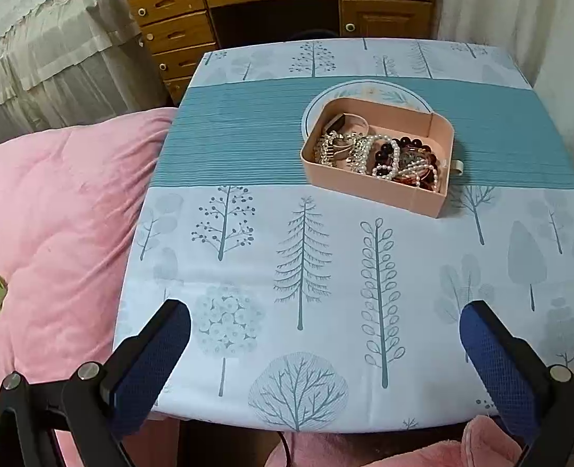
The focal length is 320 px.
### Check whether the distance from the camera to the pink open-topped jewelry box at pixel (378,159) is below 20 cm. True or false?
False

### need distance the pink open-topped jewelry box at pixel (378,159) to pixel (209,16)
Taking depth into account, the pink open-topped jewelry box at pixel (378,159) and pixel (209,16) are 104.3 cm apart.

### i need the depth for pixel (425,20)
In camera coordinates, pixel (425,20) has a depth of 89.7 cm.

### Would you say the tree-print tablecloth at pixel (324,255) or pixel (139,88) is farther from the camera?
Ranking the tree-print tablecloth at pixel (324,255) and pixel (139,88) by depth, the farther comes out as pixel (139,88).

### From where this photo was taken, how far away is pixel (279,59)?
Pixel (279,59) has a depth from the camera of 55.0 cm.

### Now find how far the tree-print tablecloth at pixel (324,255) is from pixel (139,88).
A straight line from pixel (139,88) to the tree-print tablecloth at pixel (324,255) would be 135.5 cm long.

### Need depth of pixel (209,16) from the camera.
The depth of pixel (209,16) is 100.5 cm.

